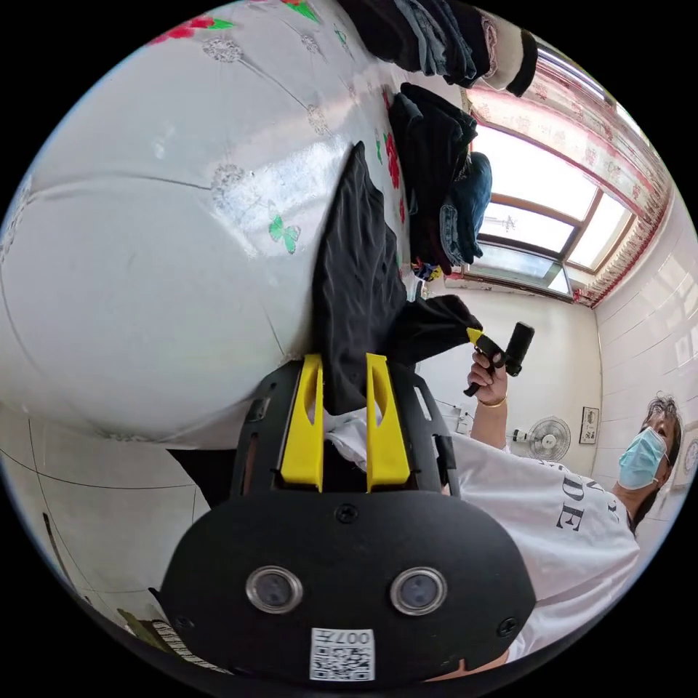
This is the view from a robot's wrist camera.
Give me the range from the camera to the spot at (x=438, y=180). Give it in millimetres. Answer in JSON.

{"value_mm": 404}

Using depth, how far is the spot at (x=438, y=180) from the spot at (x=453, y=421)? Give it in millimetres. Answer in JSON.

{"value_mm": 1869}

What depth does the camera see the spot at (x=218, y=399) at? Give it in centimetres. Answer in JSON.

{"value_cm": 8.6}

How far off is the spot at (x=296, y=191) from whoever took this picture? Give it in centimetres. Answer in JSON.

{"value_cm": 10.8}

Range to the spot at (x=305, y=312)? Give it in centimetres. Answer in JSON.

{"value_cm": 14.4}

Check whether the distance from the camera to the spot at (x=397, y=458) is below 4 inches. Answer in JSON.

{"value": true}

